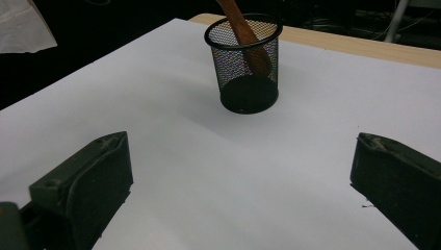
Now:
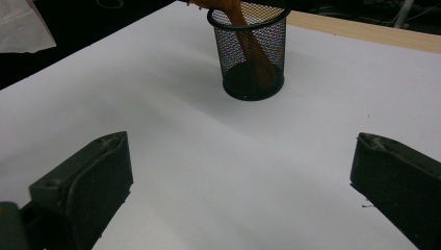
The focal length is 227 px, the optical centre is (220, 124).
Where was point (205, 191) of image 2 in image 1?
[205, 201]
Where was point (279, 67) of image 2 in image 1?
[273, 81]
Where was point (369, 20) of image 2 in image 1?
[362, 31]
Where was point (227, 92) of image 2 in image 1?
[224, 106]
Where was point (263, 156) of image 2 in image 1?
[260, 167]
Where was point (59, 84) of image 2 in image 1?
[63, 101]
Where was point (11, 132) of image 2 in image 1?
[17, 148]
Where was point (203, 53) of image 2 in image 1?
[201, 69]
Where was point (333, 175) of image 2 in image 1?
[326, 184]
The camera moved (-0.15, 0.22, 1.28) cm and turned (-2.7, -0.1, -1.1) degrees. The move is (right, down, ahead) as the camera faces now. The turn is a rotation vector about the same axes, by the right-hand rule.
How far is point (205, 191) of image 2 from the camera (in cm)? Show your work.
Match in image 1: (205, 201)
Lens distortion: small
Corrected for the turn = (205, 201) rotated by (2.7, 0.1, 1.1) degrees = (204, 189)
Disparity in y = 189 - 191 = -2 px, too small to triangulate
Depth ≈ 21.3 cm
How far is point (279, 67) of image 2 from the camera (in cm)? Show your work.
Match in image 1: (273, 81)
Lens distortion: small
Corrected for the turn = (273, 81) rotated by (2.7, 0.1, 1.1) degrees = (275, 71)
Disparity in x = 275 - 279 = -4 px, too small to triangulate
Depth ≈ 26.7 cm
